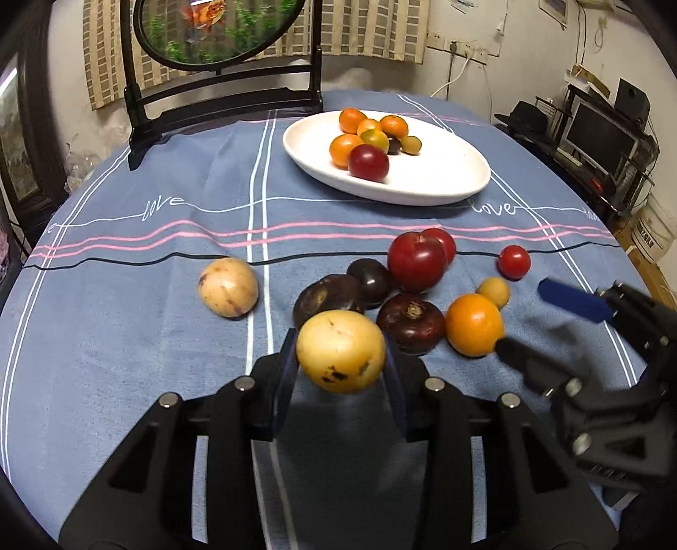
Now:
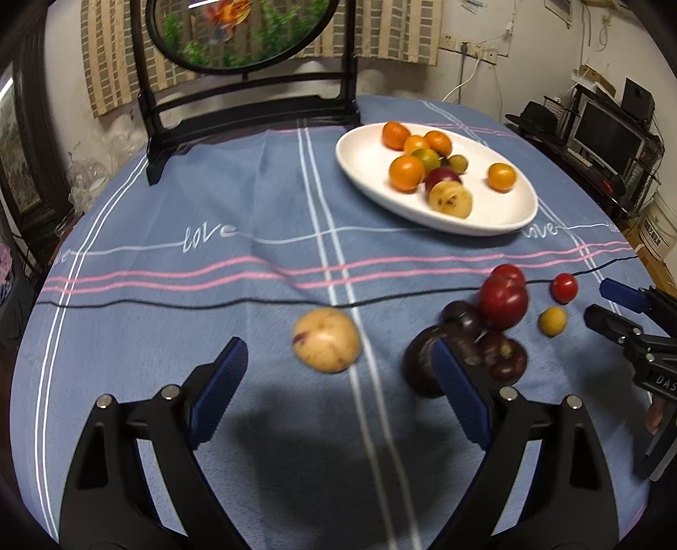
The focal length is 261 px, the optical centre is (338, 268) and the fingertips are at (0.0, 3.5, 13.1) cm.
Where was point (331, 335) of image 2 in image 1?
[223, 277]
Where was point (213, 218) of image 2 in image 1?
[168, 192]
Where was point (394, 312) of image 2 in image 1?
[302, 270]
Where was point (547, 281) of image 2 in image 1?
[493, 255]
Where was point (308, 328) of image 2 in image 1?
[208, 271]
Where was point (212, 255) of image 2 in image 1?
[161, 221]
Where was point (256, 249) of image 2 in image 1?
[195, 216]
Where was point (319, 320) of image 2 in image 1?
[218, 264]
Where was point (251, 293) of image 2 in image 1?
[180, 249]
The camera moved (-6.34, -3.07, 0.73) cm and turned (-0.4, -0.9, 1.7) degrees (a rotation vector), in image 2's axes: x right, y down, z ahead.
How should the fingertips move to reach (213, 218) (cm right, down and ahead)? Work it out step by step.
In image 1: (168, 192)
Lens distortion: too large to triangulate
Depth ≈ 23.2 cm
Right of the camera ≈ -12.2 cm
Down from the camera ≈ -4.9 cm
From the fingertips = (right, down, depth) - fingertips = (-12.2, -4.9, 23.2) - (0.0, 3.5, 13.1) = (-12.2, -8.4, 10.1) cm
Would closing now pinch that exact spot? no
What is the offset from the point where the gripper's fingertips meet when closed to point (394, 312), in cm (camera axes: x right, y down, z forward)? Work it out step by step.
In image 1: (302, 270)
Lens distortion: small
Without the rotation = (302, 270) rotated by (0.4, 0.9, -1.7) degrees = (306, 269)
Disparity in x = 306 - 394 = -88 px
Pixels from centre = 306 - 338 = -32 px
Depth = (focal length * move right - pixels from centre * move ahead) / disparity = (261 * (-6.34) - (-32) * 0.73) / (-88) = (-1654.74 - (-23.36)) / (-88) = -1631.38 / (-88) = 18.5 cm
Right of the camera ≈ 4.1 cm
Down from the camera ≈ 3.2 cm
From the fingertips = (right, down, depth) - fingertips = (4.1, 3.2, 18.5) - (0.0, 3.5, 13.1) = (4.1, -0.3, 5.4) cm
Would closing now pinch that exact spot? no
